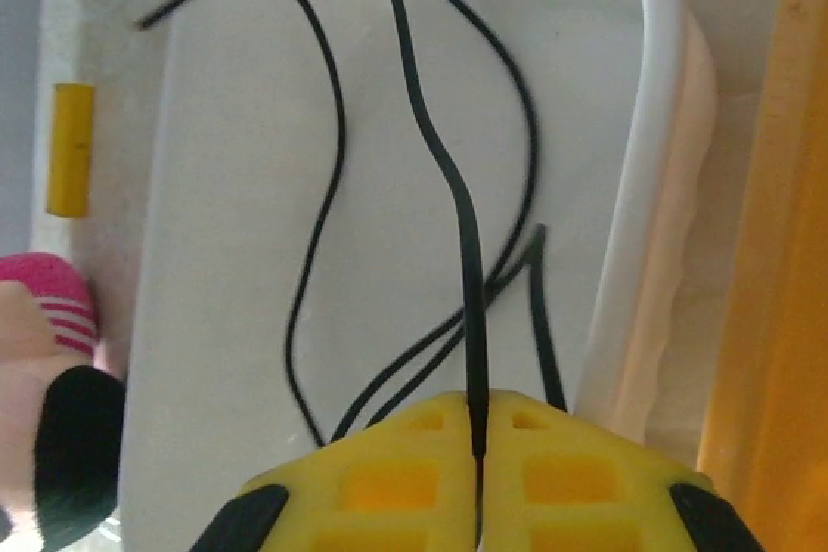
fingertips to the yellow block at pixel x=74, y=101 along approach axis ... 306 millimeters
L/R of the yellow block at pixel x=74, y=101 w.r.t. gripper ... Left
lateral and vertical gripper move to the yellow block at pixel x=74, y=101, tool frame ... 264 millimeters to the left / 32 millimeters down
